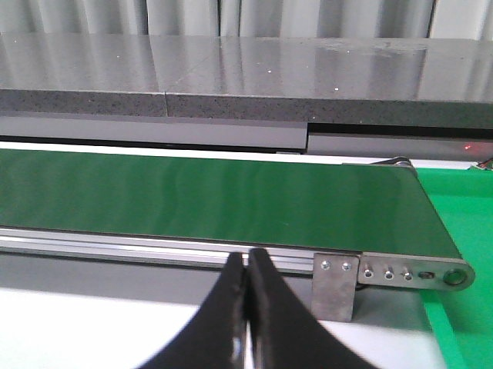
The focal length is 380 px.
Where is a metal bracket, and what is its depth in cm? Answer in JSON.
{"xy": [334, 269], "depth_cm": 29.6}
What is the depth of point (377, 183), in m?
0.386
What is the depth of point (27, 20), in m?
1.266
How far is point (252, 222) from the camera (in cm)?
32.7
